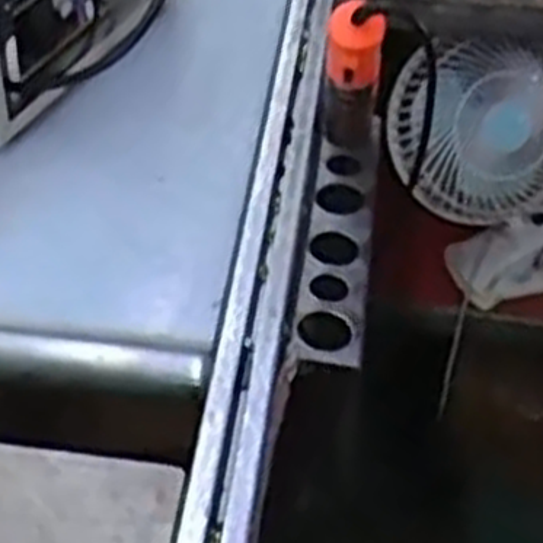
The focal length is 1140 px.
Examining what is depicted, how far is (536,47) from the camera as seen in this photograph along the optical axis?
3.867 feet

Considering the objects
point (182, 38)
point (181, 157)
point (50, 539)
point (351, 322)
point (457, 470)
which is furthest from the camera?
point (457, 470)

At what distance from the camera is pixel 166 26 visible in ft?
3.517

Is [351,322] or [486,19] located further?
[486,19]

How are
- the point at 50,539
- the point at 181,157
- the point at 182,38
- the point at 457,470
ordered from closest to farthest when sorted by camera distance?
the point at 50,539 < the point at 181,157 < the point at 182,38 < the point at 457,470

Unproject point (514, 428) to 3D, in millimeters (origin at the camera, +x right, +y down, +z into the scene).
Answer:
(307, 199, 1466)

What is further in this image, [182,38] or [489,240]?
[489,240]

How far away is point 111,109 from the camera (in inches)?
39.02

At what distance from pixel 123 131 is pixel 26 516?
0.407 m

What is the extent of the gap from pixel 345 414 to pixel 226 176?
654 mm

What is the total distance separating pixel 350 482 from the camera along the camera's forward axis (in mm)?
1546

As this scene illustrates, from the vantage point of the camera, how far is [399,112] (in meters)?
1.207

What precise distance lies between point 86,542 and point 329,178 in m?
0.417

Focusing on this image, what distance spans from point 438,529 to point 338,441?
0.582 feet

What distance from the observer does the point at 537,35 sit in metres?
1.148

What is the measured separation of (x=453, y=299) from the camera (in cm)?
139.1

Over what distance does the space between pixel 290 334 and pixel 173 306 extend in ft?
0.288

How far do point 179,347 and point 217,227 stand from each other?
0.404 feet

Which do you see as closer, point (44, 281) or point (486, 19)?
point (44, 281)

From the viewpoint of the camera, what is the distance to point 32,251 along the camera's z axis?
2.896 ft

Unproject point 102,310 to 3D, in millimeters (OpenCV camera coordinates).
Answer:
(-124, 29, 836)

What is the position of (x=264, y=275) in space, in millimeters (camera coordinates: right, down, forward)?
(-5, 3, 841)

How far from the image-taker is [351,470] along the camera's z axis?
60.60 inches
